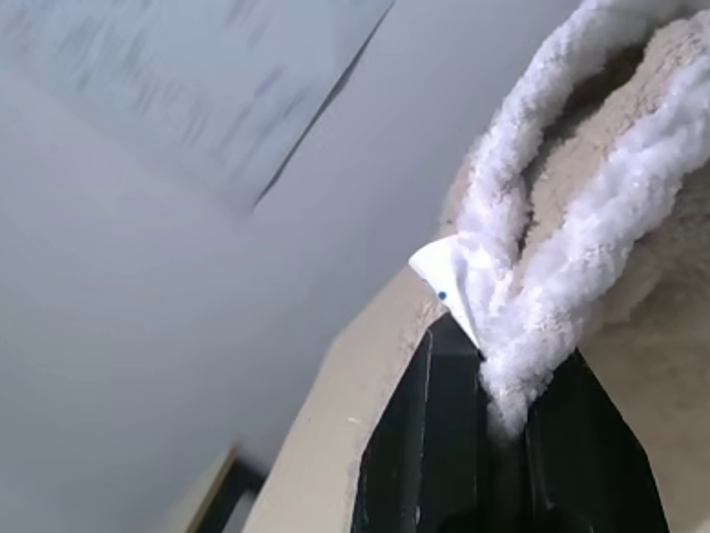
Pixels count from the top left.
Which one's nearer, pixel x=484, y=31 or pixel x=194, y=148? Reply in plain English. It looks like pixel x=484, y=31 is nearer.
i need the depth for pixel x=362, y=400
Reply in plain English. Estimated at 0.87 metres.
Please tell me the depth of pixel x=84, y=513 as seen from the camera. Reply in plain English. About 2.16 metres.
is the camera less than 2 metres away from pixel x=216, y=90 yes
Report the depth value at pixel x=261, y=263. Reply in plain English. Approximately 1.51 metres.
